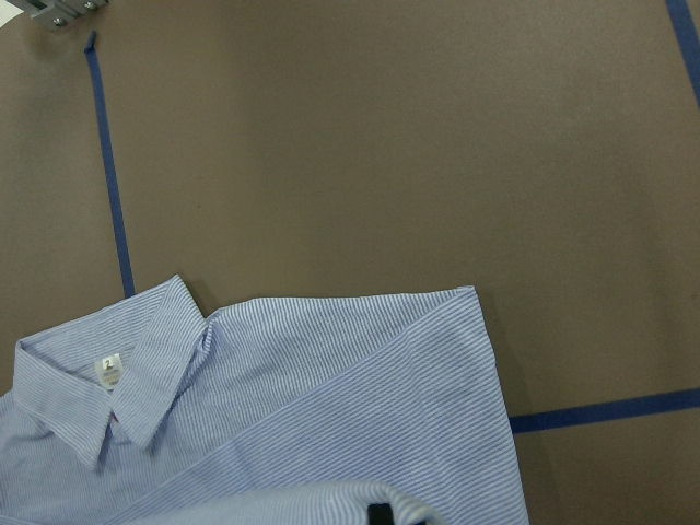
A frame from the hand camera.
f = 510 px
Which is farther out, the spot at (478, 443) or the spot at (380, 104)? spot at (380, 104)
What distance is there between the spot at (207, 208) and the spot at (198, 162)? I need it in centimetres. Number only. 3.6
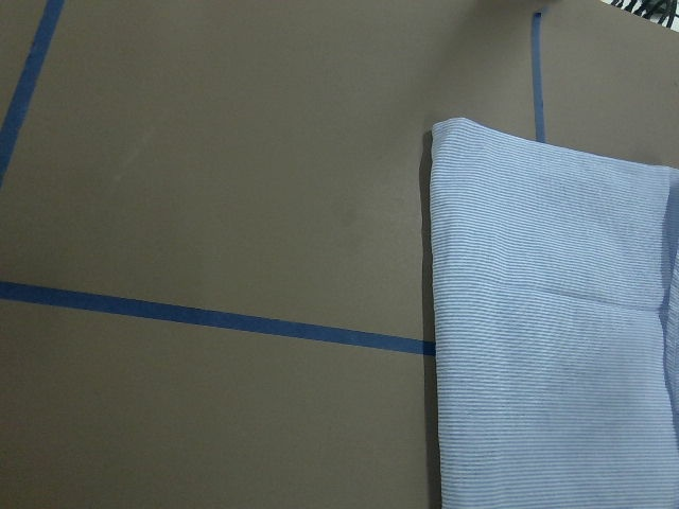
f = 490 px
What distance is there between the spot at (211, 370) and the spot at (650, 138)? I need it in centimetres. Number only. 47.2
